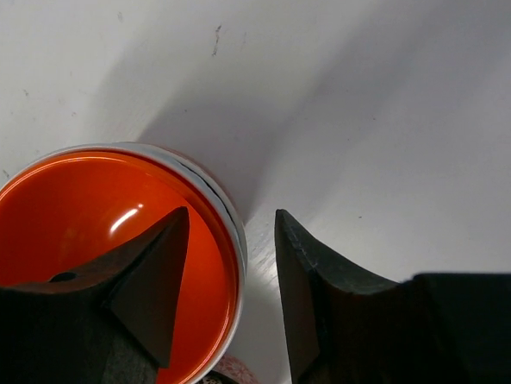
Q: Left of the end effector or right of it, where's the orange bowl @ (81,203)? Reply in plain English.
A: That's left.
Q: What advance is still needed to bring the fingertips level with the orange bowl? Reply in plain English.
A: About 0.018 metres along the axis.
